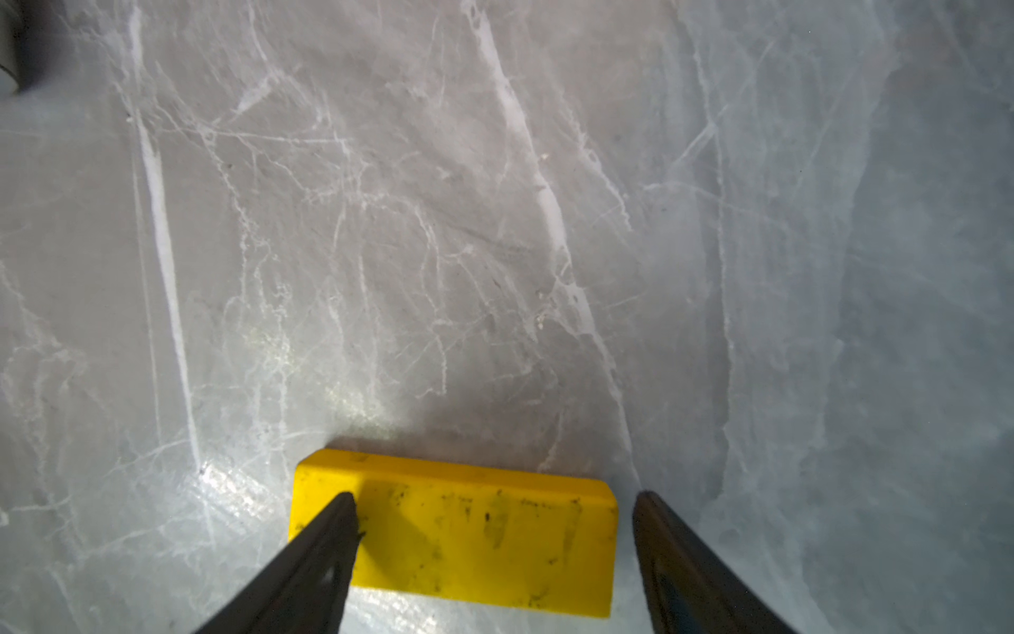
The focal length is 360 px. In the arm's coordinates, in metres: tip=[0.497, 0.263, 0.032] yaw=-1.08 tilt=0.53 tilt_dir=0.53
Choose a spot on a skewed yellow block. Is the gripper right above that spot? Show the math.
Skewed yellow block: pixel (473, 533)
Spot straight below the gripper: (498, 508)
Offset right in the image ~ -0.007 m
Offset up in the image ~ -0.007 m
Image right, in the arm's axes = (cos(yaw), sin(yaw)) = (cos(-1.08), sin(-1.08)) = (0.471, -0.882)
Image up, in the arm's axes = (-sin(yaw), cos(yaw)) = (0.882, 0.471)
Move = offset right * image right + offset up * image up = -0.007 * (0.471, -0.882) + (-0.007) * (0.882, 0.471) = (-0.009, 0.003) m
Goal = tip + move = (0.497, 0.263) + (-0.009, 0.003) = (0.488, 0.266) m
Distance to move = sqrt((-0.009)**2 + 0.003**2) = 0.009 m
Lined up (within 0.02 m)? 0.009 < 0.02, so yes
